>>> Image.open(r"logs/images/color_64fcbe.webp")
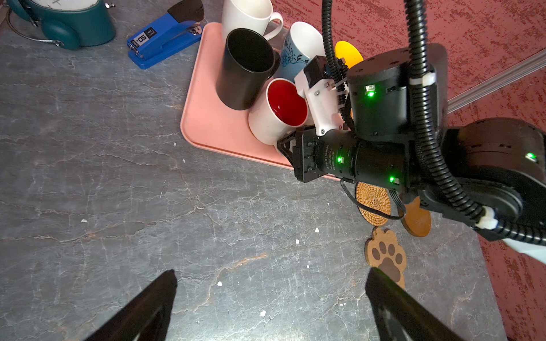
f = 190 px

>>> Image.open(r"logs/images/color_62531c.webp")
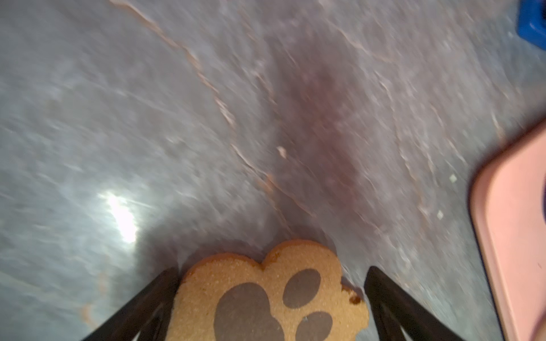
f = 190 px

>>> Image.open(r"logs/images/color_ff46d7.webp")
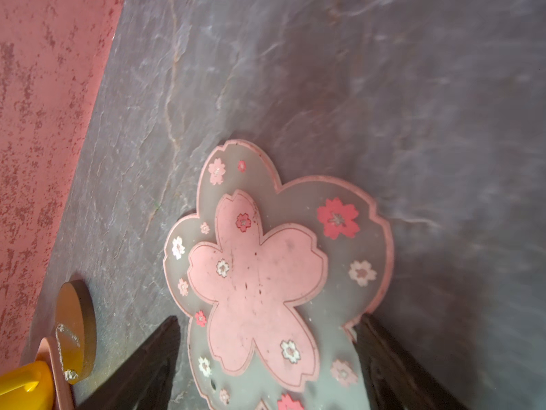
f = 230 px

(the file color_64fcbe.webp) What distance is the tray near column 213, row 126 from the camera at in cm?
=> About 34.4 centimetres.
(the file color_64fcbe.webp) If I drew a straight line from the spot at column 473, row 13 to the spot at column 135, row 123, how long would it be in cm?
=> Close to 79.6 centimetres.
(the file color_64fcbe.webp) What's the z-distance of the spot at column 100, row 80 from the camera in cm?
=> Its depth is about 29.3 centimetres.
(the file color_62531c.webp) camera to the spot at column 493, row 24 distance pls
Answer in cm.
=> Looks like 15.6 centimetres.
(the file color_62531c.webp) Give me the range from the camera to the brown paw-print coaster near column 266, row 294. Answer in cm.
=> I'd say 10.5 centimetres.
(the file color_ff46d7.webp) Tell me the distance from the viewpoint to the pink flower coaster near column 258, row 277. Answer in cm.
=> It's about 12.8 centimetres away.
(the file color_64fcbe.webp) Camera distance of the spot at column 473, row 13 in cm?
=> It's 48.6 centimetres away.
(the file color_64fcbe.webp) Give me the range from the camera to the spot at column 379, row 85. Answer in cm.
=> The spot at column 379, row 85 sits about 15.1 centimetres away.
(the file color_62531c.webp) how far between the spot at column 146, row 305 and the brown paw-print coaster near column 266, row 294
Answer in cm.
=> Straight line: 5.7 centimetres.
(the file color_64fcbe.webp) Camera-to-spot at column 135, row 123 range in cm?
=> I'd say 29.7 centimetres.
